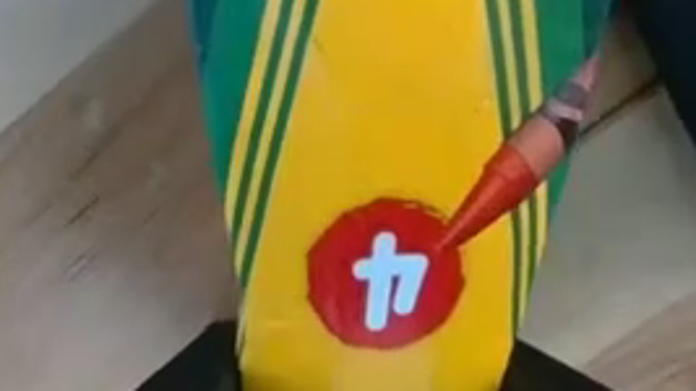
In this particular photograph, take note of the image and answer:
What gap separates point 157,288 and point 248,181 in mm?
28

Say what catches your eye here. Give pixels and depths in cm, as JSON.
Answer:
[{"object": "yellow crayon packet", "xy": [384, 136], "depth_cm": 7.5}]

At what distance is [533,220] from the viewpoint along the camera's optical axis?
0.262 ft

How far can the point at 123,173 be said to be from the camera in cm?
9.1

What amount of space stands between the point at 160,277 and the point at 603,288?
53 mm

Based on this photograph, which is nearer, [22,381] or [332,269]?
[332,269]

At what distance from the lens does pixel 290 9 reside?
2.79 inches

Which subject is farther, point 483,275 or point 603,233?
point 603,233

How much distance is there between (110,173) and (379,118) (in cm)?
3.3

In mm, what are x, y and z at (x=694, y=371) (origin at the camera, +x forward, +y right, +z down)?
(113, 45, 23)

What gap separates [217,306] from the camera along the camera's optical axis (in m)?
0.100

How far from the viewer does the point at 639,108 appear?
0.095 meters

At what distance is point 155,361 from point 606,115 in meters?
0.060

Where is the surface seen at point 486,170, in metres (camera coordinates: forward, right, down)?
(0.077, 0.012, -0.002)

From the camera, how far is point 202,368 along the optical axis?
87 mm

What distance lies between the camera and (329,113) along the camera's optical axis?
2.92 inches

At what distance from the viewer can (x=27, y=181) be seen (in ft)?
0.294
